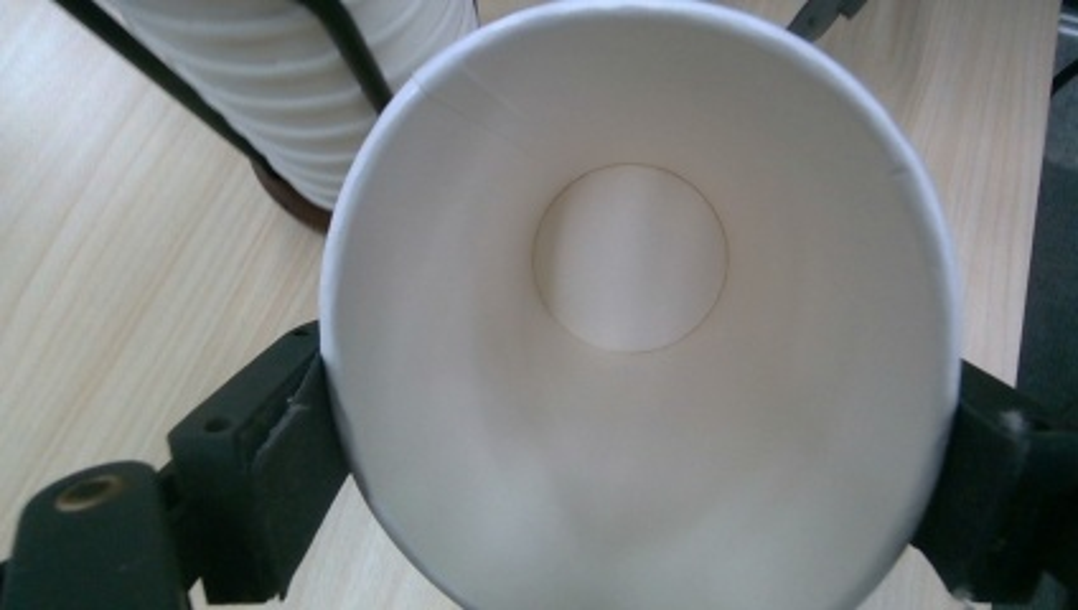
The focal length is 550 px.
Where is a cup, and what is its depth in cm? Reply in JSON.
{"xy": [636, 316], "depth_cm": 13.1}
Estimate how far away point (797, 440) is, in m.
0.088
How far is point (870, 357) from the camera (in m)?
0.078
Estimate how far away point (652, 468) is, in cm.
9.9
